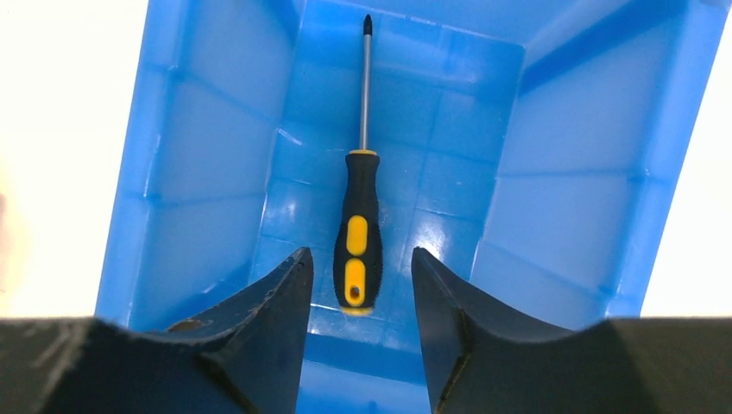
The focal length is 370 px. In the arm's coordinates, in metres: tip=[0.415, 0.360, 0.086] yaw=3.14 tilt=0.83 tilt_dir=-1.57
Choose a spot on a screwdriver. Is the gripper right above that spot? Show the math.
Screwdriver: at (359, 254)
Going straight down, the gripper lands at: (364, 242)
Error right in the picture ≈ -0.002 m
Error up in the picture ≈ -0.006 m
Picture right, in the arm's axes = (cos(yaw), sin(yaw)) = (cos(3.14), sin(3.14)) = (-1.000, 0.002)
Picture up, in the arm's axes = (-sin(yaw), cos(yaw)) = (-0.002, -1.000)
Move = error right × picture right + error up × picture up = -0.002 × (-1.000, 0.002) + (-0.006) × (-0.002, -1.000) = (0.002, 0.006) m
Goal = tip + move = (0.415, 0.360) + (0.002, 0.006) = (0.417, 0.366) m
Length of the move = √(0.002² + 0.006²) = 0.006 m
Lined up (within 0.02 m)? 0.006 < 0.02, so yes
